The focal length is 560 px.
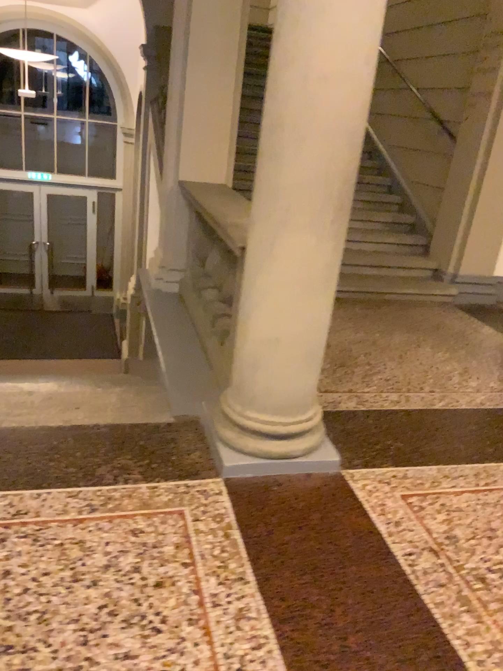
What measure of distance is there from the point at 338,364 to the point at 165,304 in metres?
1.45

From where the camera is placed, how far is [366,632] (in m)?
1.67

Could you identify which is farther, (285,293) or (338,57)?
(285,293)

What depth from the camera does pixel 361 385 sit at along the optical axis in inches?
129

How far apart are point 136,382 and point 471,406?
190 centimetres

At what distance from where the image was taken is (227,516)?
207cm

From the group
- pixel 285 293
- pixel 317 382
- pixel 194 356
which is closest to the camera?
pixel 285 293

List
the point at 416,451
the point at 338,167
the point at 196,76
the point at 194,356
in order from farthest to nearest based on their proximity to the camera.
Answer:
the point at 196,76
the point at 194,356
the point at 416,451
the point at 338,167

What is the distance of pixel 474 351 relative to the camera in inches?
159

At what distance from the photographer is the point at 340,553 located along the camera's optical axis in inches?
77.4

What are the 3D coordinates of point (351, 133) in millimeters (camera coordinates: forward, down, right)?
(1981, -689, 356)

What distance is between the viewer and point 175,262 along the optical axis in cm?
455

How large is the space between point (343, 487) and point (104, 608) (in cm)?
107

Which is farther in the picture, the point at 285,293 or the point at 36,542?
the point at 285,293

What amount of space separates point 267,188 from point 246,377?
0.77 meters

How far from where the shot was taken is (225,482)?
89.4 inches

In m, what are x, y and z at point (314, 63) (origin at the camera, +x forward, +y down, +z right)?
(1.88, -0.89, 0.21)

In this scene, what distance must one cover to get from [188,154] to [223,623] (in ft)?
11.2

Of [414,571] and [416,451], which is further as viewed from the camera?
[416,451]

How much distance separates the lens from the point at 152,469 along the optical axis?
2.29m

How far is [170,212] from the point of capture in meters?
4.64

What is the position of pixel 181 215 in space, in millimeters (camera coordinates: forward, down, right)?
(4438, -899, -554)

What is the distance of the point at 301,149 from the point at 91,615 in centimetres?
163
